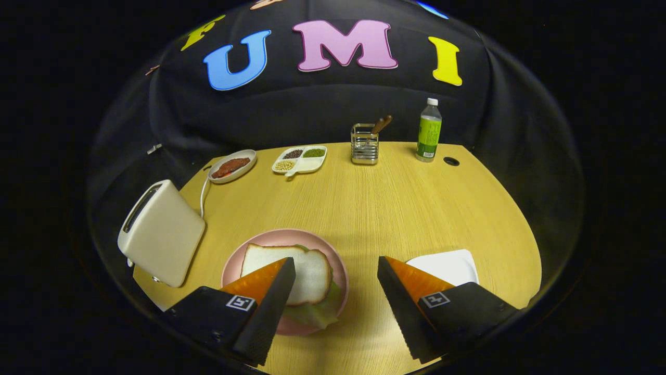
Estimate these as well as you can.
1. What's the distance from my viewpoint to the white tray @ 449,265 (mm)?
200 mm
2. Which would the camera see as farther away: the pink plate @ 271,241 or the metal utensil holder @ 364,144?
the metal utensil holder
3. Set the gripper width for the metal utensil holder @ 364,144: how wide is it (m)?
0.076 m
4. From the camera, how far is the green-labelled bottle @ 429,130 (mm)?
385 mm
